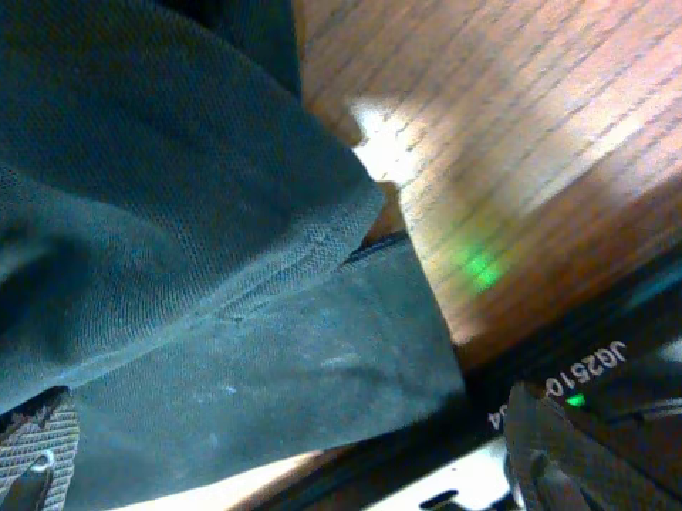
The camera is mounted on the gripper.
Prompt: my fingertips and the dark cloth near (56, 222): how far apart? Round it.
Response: 0.07 m

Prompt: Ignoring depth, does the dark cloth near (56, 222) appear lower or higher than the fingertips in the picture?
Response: higher

